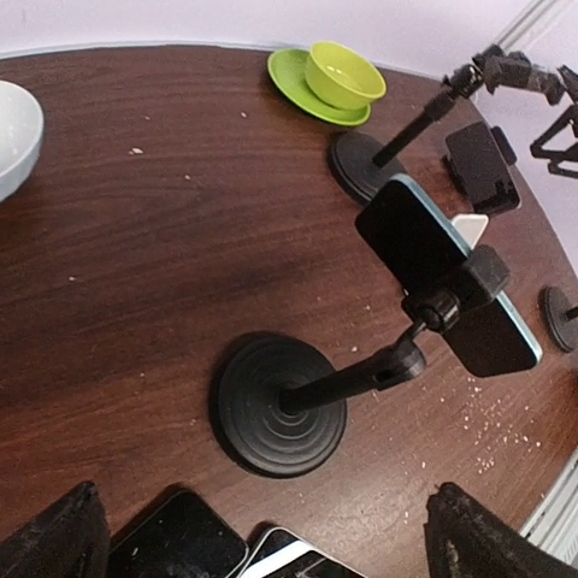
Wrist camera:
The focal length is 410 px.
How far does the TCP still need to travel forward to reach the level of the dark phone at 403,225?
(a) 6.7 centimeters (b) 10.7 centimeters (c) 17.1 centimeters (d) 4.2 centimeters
(c) 17.1 centimeters
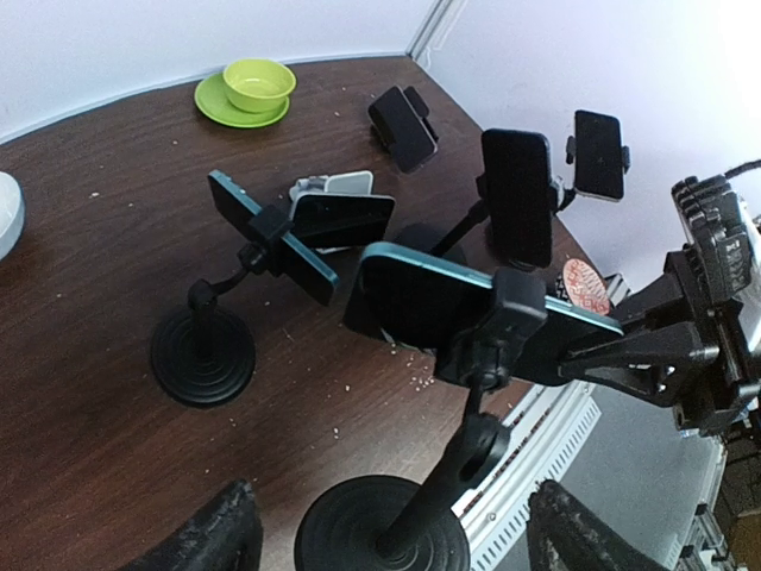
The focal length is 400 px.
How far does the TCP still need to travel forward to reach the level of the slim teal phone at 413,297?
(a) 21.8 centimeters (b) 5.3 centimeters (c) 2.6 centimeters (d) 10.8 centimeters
(d) 10.8 centimeters
